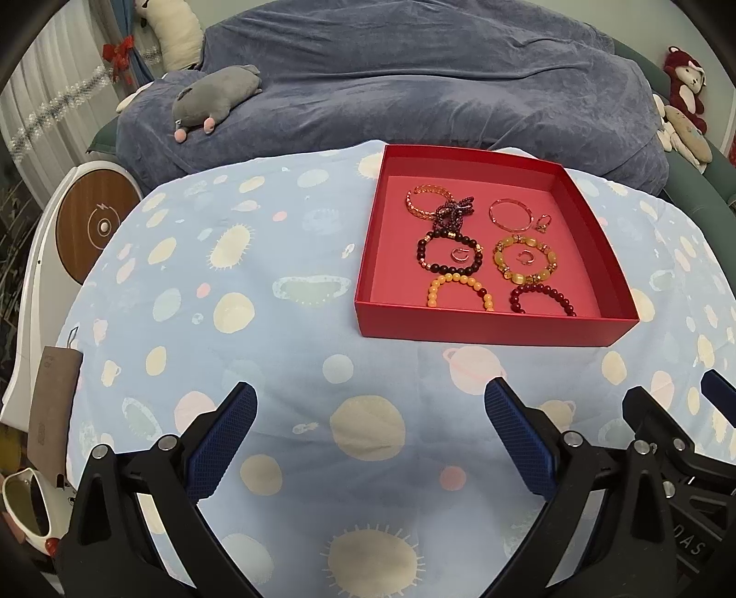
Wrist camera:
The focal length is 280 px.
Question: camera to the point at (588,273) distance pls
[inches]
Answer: 9.4 in

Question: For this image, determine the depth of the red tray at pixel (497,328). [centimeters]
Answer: 19.0 cm

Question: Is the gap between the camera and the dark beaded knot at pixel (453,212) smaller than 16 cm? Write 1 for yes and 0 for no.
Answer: 0

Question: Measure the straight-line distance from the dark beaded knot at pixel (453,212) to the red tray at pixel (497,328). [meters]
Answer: 0.148 m

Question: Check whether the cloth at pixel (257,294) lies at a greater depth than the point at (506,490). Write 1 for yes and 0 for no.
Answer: 1

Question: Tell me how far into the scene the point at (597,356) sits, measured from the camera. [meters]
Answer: 0.192 m

